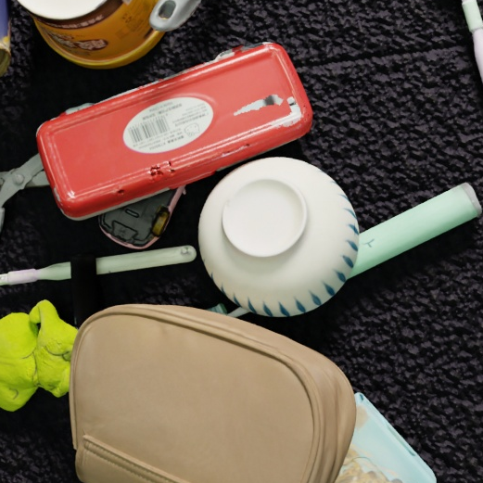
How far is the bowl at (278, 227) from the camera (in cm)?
60.6
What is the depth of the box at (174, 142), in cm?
63.2
